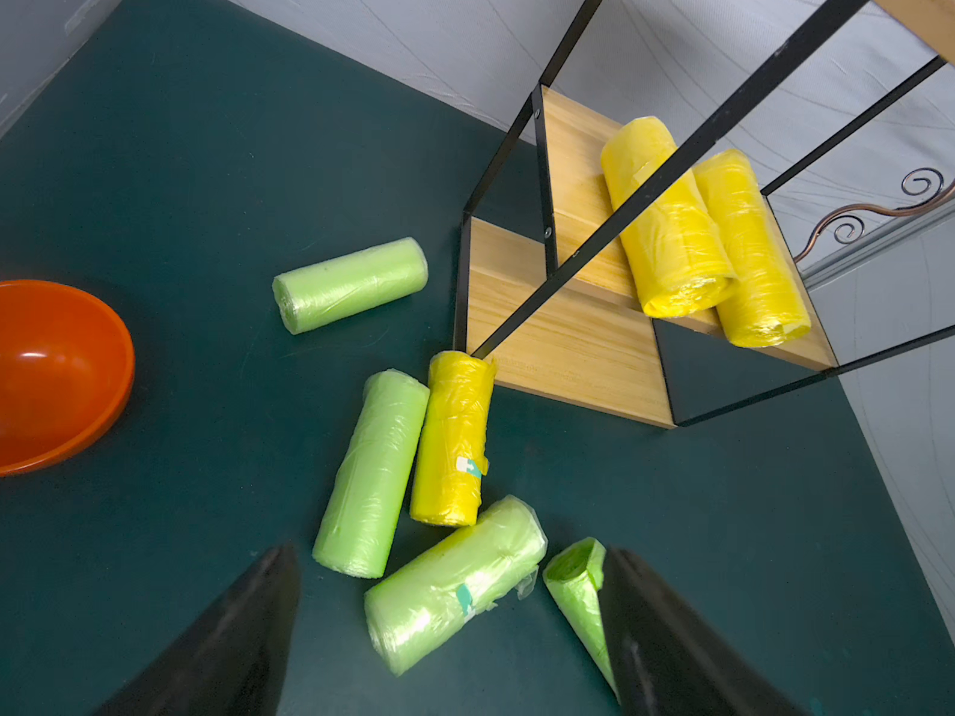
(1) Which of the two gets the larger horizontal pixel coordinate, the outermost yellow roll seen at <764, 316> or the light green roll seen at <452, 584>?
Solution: the outermost yellow roll
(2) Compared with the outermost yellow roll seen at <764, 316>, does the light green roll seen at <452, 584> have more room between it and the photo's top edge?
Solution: yes
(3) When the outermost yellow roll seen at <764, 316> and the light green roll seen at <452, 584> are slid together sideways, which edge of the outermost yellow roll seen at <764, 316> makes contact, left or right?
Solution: left
